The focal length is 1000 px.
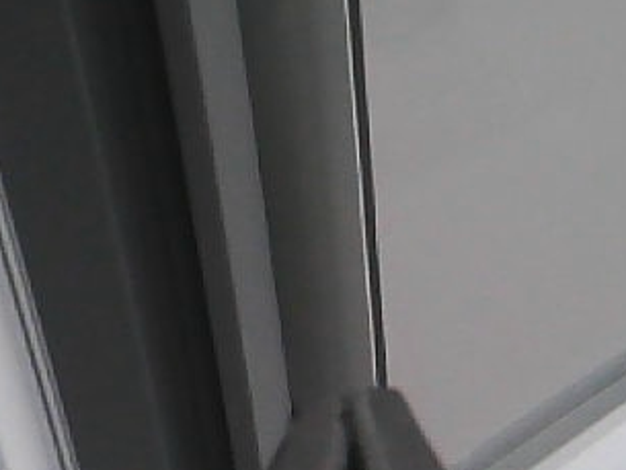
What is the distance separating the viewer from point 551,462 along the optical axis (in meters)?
1.261

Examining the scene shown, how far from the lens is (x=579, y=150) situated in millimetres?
1161

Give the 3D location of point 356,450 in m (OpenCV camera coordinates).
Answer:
(0.004, 0.021, 0.099)

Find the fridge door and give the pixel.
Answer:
(33, 124)

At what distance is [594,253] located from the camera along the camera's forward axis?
4.170 ft

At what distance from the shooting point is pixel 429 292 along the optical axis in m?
1.084

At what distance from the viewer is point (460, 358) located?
3.836ft

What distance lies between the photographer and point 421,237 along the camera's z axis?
40.95 inches

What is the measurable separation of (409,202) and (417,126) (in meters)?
0.082

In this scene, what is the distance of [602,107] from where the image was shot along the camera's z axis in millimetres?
1153

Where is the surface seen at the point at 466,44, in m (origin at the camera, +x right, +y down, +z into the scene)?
(0.151, -0.187, 0.970)

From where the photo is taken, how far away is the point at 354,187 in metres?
0.953
